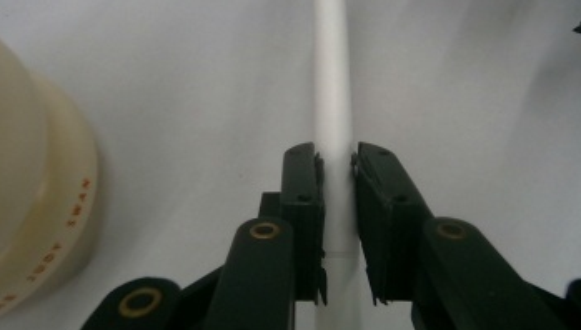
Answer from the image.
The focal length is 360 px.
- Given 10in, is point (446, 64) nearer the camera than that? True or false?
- true
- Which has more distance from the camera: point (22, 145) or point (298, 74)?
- point (298, 74)
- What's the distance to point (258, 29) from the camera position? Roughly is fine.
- 7in
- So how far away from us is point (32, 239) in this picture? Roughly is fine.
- 5in
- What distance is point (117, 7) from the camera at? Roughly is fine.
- 7in
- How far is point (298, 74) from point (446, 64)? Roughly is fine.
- 3in
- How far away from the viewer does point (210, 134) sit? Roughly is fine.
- 6in
